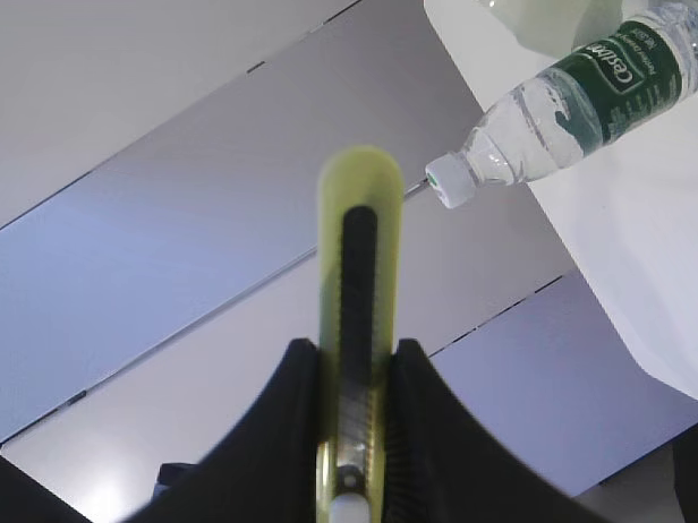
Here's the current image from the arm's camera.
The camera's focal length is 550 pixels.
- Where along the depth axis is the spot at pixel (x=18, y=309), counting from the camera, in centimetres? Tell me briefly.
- The estimated depth of the spot at pixel (x=18, y=309) from the camera is 139.6 centimetres.
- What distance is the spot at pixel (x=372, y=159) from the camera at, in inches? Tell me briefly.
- From where the picture was taken, the spot at pixel (x=372, y=159) is about 3.7 inches away.
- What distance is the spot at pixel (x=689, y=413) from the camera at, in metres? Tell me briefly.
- The distance between the lens and the spot at pixel (x=689, y=413) is 1.485 metres.
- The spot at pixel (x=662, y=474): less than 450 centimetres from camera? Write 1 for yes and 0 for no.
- 1
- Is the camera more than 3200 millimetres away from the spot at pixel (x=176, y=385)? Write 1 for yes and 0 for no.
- 0
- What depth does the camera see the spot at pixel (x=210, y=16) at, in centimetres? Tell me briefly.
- The distance from the camera to the spot at pixel (x=210, y=16) is 132.4 centimetres.
